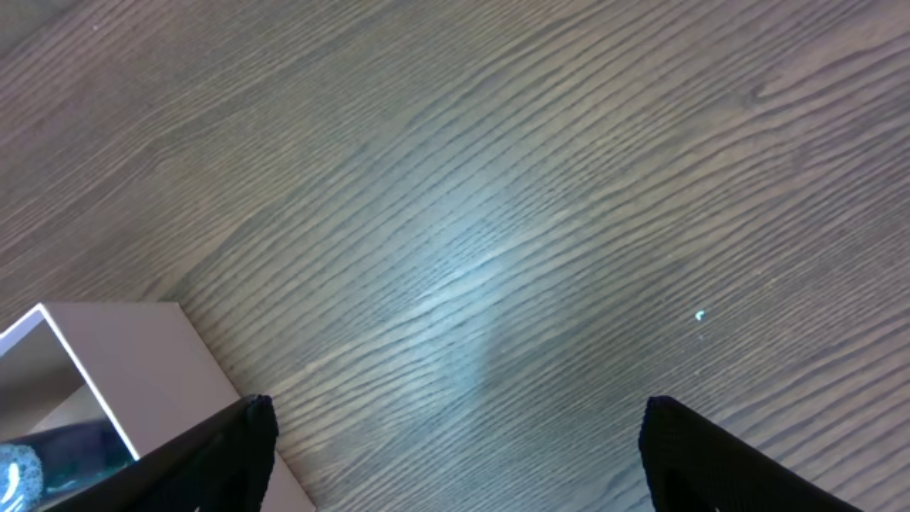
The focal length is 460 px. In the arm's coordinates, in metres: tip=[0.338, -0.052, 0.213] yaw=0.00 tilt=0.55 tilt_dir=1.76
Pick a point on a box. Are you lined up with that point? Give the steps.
Box: pixel (134, 371)
Going straight down, the gripper lands at: (489, 340)
Offset right in the picture ≈ -0.208 m
Offset up in the picture ≈ -0.018 m
Picture right, in the arm's axes = (cos(yaw), sin(yaw)) = (cos(0.00), sin(0.00)) = (1.000, 0.000)
Picture up, in the arm's axes = (-sin(yaw), cos(yaw)) = (0.000, 1.000)
Move = offset right × picture right + offset up × picture up = -0.208 × (1.000, 0.000) + (-0.018) × (0.000, 1.000) = (-0.208, -0.018) m
New position = tip + move = (0.338, -0.052) + (-0.208, -0.018) = (0.130, -0.070) m
Distance to move = √((-0.208)² + (-0.018)²) = 0.209 m
Lined up (within 0.02 m)? 0.209 ≥ 0.02, so no
